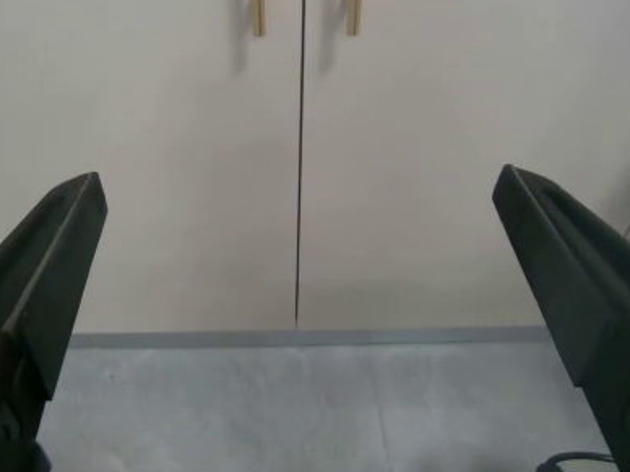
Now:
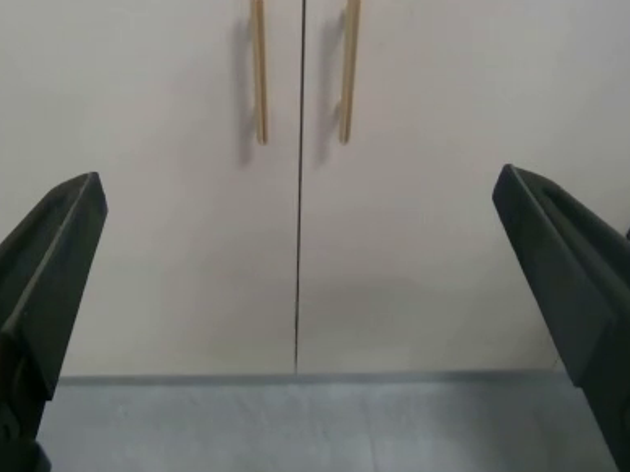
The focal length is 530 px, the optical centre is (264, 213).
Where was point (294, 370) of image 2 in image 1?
[295, 328]
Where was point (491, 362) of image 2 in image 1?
[509, 318]
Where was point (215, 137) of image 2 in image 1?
[206, 37]
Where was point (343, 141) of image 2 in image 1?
[351, 34]
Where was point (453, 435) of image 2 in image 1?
[467, 400]
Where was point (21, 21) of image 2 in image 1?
out of view
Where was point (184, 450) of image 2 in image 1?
[175, 415]
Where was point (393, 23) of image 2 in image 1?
out of view
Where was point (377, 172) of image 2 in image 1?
[388, 84]
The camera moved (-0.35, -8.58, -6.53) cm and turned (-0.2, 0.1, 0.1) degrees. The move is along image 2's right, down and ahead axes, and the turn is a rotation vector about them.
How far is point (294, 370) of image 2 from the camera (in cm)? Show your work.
In image 1: (295, 328)
Lens distortion: small
With the camera's turn undone = (295, 328) rotated by (0.2, -0.1, -0.1) degrees = (294, 326)
Disparity in y = 326 − 370 = -44 px
Pixels from centre = 326 − 213 = 113 px
Depth = (focal length × move down − pixels from centre × move ahead) ÷ disparity = (530 × (-8.58) − 113 × (-6.53)) ÷ (-44) = (-4547.4 − (-737.89)) ÷ (-44) = -3809.51 ÷ (-44) = 86.6 cm
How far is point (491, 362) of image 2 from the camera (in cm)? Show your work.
In image 1: (509, 318)
Lens distortion: small
With the camera's turn undone = (509, 318) rotated by (0.2, -0.1, -0.1) degrees = (508, 316)
Disparity in y = 316 − 362 = -46 px
Pixels from centre = 316 − 213 = 103 px
Depth = (focal length × move down − pixels from centre × move ahead) ÷ disparity = (530 × (-8.58) − 103 × (-6.53)) ÷ (-46) = (-4547.4 − (-672.59)) ÷ (-46) = -3874.81 ÷ (-46) = 84.2 cm
